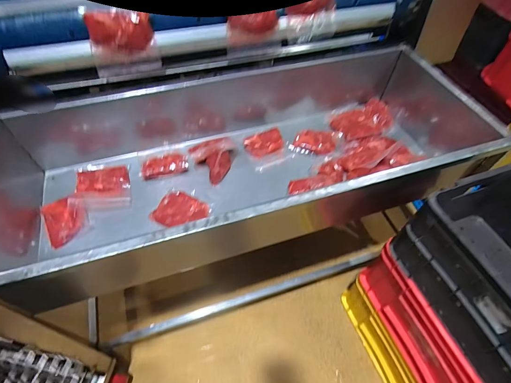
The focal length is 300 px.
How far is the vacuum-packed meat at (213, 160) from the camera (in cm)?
97.0
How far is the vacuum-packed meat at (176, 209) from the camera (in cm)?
87.8
